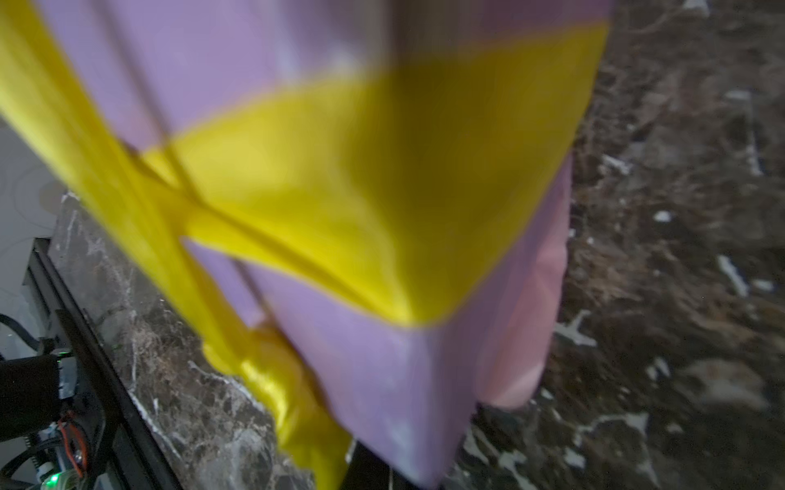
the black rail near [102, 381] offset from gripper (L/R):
Left by 26 cm.
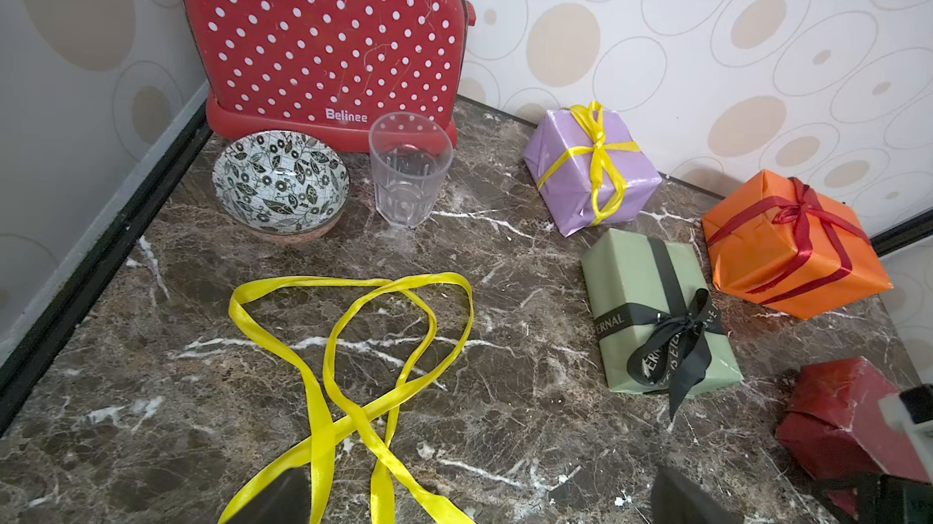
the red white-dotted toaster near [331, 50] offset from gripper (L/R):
Left by 14 cm.
